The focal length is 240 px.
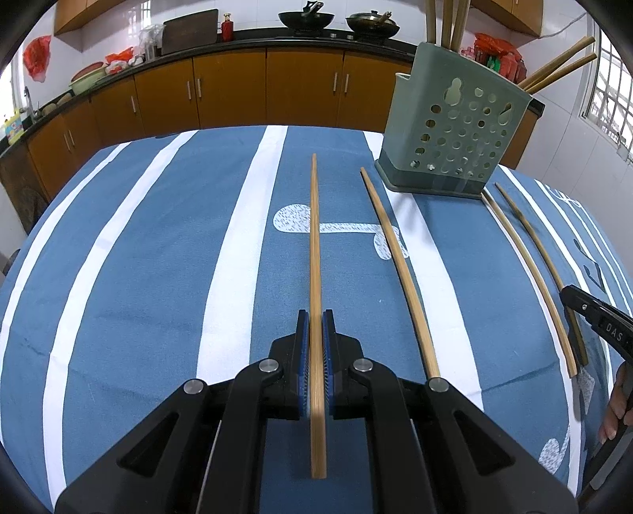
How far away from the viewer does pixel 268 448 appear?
0.087 m

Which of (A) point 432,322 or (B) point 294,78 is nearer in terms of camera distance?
(A) point 432,322

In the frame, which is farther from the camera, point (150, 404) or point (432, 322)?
point (432, 322)

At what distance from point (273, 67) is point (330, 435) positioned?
1342 mm

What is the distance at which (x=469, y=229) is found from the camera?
198 millimetres

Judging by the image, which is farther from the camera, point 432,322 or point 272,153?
point 272,153

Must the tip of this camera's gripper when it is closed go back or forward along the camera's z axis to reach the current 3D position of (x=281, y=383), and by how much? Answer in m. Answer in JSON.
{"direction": "back", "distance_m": 0.059}

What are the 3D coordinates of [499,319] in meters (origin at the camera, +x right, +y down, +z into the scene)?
(0.135, 0.046, 0.138)

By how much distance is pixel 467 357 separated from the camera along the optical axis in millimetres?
120

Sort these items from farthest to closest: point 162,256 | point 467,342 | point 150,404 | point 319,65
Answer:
1. point 319,65
2. point 162,256
3. point 467,342
4. point 150,404

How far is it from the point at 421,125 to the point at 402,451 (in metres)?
0.211

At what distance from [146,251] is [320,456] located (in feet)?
0.573

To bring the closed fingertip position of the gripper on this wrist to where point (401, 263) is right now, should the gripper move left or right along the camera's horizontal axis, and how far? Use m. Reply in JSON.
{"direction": "right", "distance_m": 0.059}

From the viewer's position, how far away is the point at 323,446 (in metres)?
0.085

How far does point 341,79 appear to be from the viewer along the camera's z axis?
1011 mm

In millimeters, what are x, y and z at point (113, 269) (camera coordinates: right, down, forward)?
(-154, 10, 139)

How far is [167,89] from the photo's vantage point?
89.7 cm

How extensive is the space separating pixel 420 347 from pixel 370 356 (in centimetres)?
3.2

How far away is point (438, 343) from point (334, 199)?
0.140m

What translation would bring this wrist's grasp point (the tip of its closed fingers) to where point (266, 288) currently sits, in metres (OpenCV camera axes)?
(-0.029, -0.016, 0.013)

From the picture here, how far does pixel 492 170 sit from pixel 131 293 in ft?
1.151

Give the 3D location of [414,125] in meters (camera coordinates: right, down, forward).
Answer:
(0.082, -0.109, 0.169)

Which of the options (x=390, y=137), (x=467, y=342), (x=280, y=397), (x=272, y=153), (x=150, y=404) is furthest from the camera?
(x=272, y=153)

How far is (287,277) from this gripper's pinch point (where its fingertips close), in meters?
0.034

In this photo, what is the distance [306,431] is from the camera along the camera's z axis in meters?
0.094

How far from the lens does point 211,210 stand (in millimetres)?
185

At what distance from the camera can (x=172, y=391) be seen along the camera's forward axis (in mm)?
97
